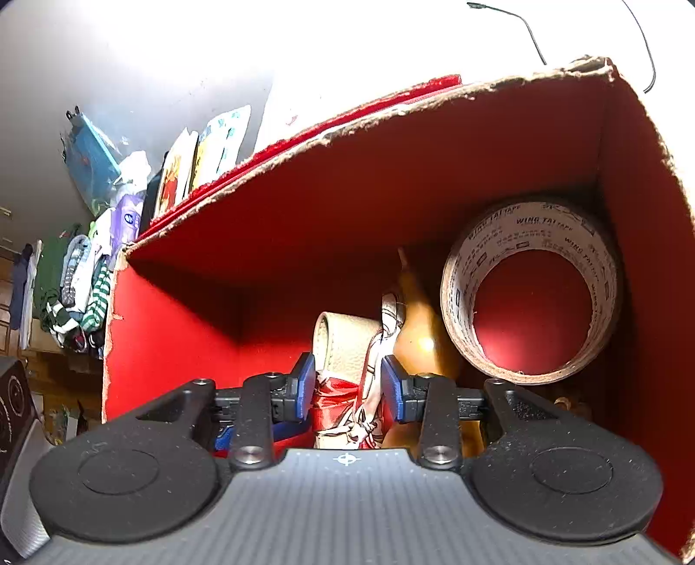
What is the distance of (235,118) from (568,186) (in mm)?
517

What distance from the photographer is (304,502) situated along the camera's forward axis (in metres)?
0.044

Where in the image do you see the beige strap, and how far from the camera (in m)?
(345, 343), 0.178 m

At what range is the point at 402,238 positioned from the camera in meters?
0.175

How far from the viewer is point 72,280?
19.86 inches

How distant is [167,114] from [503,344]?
2.350ft

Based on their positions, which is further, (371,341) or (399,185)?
(371,341)

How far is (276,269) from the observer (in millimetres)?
229

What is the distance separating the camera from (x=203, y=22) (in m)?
0.360

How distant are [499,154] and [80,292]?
0.750 m

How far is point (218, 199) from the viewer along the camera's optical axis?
0.137 meters

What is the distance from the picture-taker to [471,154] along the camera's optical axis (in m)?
0.107

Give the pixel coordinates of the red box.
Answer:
(183,330)

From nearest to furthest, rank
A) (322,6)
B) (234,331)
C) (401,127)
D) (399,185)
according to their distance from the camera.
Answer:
(401,127) < (399,185) < (234,331) < (322,6)

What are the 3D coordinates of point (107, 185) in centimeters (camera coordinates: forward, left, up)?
(57.2, 55.5, 22.0)

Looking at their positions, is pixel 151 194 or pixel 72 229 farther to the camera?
pixel 72 229

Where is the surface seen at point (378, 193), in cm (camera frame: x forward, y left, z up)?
(13.5, -1.3, 3.7)

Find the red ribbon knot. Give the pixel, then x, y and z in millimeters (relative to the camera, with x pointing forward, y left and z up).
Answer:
(335, 407), at (171, 7, -70)

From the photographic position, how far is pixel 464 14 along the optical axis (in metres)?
0.255

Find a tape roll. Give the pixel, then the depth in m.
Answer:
(532, 291), 0.168 m

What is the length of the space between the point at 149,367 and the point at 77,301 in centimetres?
52.3
